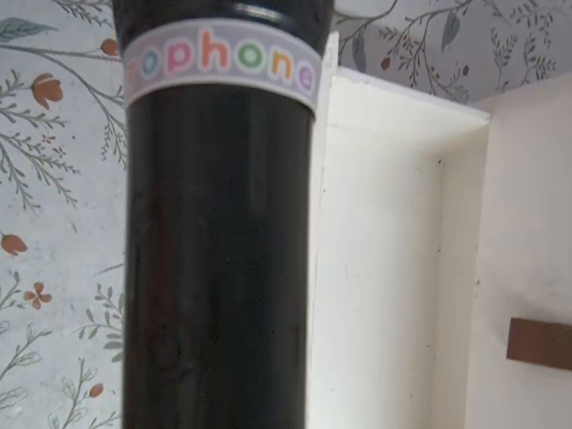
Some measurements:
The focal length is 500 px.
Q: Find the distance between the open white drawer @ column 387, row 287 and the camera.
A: Depth: 34.9 cm.
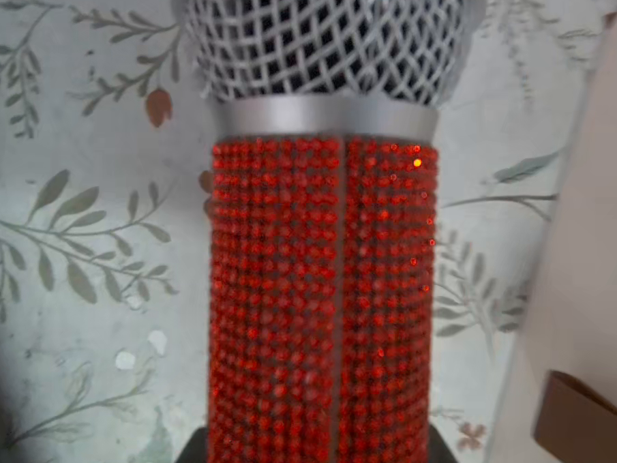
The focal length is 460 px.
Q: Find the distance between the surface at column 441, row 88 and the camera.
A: Depth: 6.8 cm.
